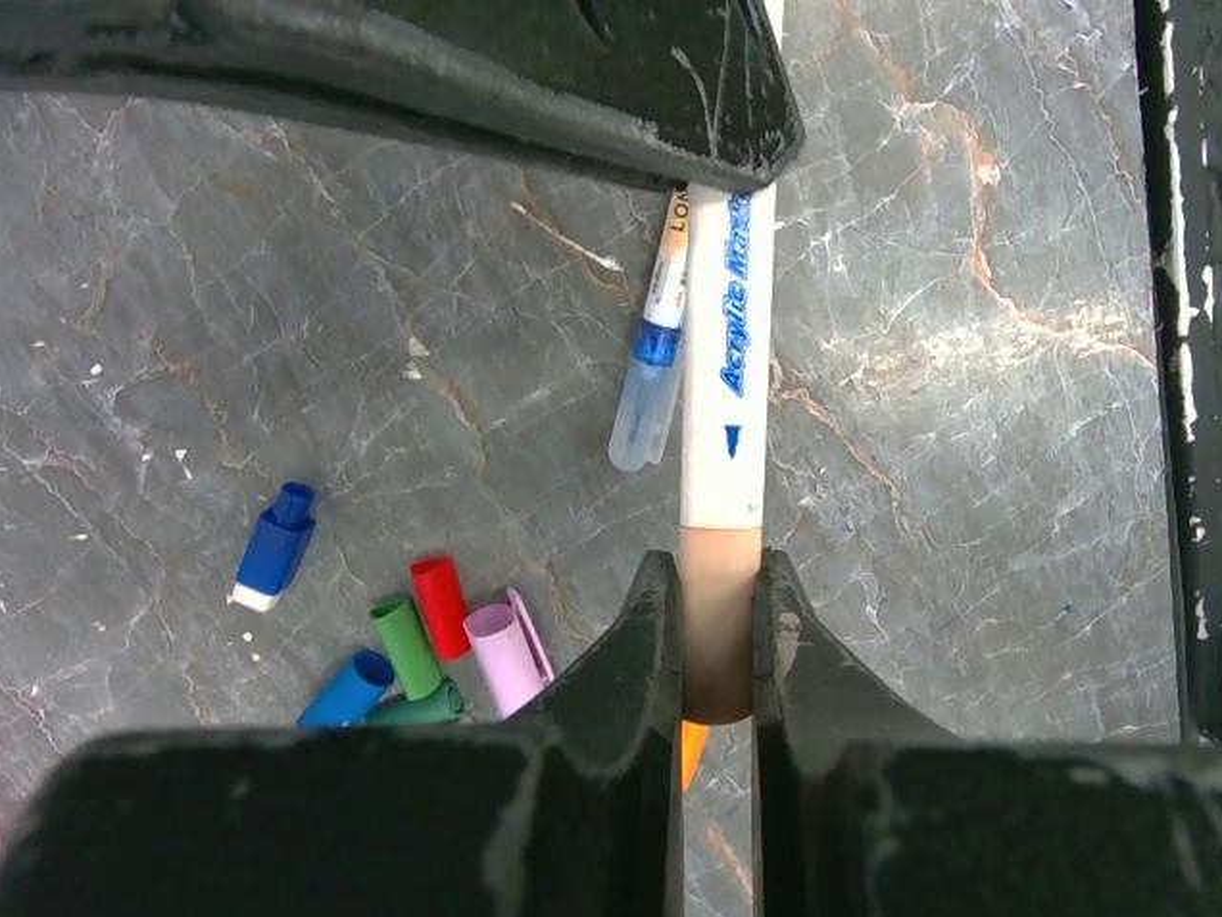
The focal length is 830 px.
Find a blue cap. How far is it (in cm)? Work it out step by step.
Location: (281, 533)
Edges: (259, 591), (301, 485)
Span in pixels = √((301 - 259)² + (591 - 485)²) = 114 px
Real span ≈ 3.4 cm
Distance = focal length × real span / span in pixels = 830 × 3.4 / 114 = 24.8 cm
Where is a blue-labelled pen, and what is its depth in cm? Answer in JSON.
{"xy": [644, 418], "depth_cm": 23.4}
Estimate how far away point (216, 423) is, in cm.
23.9
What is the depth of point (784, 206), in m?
0.226
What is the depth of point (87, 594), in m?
0.253
